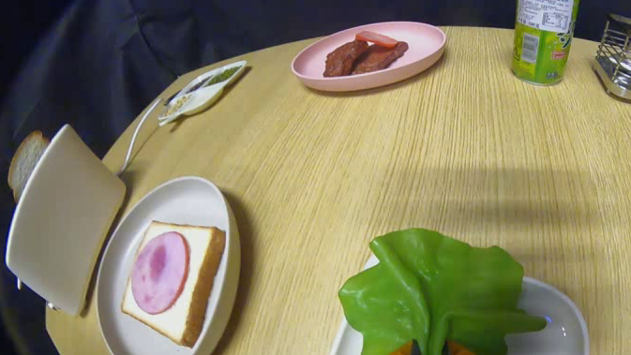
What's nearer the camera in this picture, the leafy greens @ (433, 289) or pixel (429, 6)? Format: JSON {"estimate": "leafy greens @ (433, 289)"}
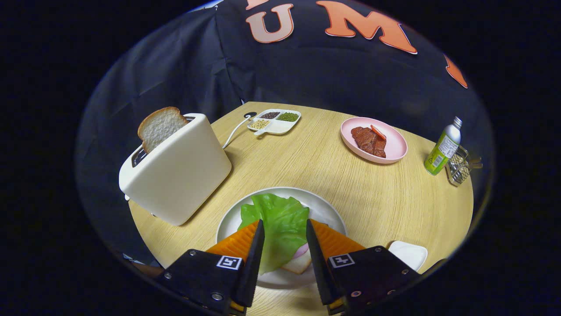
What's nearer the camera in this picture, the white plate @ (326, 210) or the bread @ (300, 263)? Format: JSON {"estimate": "bread"}
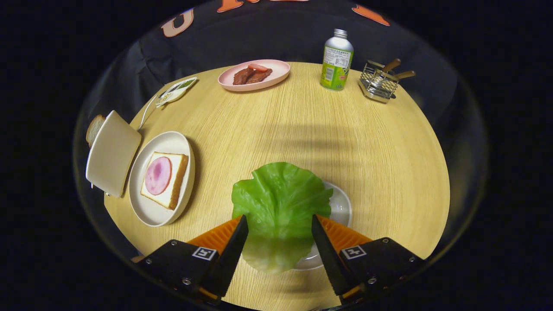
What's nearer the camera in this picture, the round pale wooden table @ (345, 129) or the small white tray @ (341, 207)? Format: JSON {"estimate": "small white tray"}
